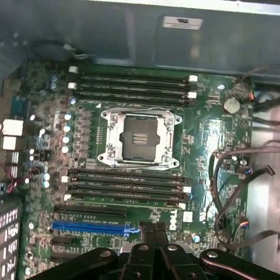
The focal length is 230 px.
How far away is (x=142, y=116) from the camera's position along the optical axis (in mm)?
291

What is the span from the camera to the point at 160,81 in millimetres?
294

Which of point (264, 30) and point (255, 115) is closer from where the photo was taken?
point (264, 30)

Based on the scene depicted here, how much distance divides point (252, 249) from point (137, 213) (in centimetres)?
16.4

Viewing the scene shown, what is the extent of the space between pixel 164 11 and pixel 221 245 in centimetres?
27.1

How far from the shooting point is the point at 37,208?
29.3 centimetres

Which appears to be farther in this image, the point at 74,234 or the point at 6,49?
the point at 74,234

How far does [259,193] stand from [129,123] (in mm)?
199

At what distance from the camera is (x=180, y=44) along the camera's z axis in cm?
22.6

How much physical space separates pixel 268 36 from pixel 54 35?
19.4cm

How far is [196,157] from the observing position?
0.293 meters

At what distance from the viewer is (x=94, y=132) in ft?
0.967

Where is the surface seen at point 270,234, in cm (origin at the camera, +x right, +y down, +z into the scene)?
(16.5, 11.9, 28.4)

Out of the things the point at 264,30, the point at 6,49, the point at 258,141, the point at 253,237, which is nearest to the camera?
the point at 264,30

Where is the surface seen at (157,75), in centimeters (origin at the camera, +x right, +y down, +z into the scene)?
(2.3, -8.3, 29.7)

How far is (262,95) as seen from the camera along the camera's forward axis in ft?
1.018

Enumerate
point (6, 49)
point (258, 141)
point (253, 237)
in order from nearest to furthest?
1. point (6, 49)
2. point (253, 237)
3. point (258, 141)

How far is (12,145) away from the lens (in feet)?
0.878

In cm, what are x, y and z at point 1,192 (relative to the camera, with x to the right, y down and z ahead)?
(-16.3, 6.2, 26.9)

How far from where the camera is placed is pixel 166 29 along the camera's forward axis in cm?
20.0

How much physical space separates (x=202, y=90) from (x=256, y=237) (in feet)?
0.645

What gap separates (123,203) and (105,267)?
20.3 cm

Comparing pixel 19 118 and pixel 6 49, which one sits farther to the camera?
pixel 19 118
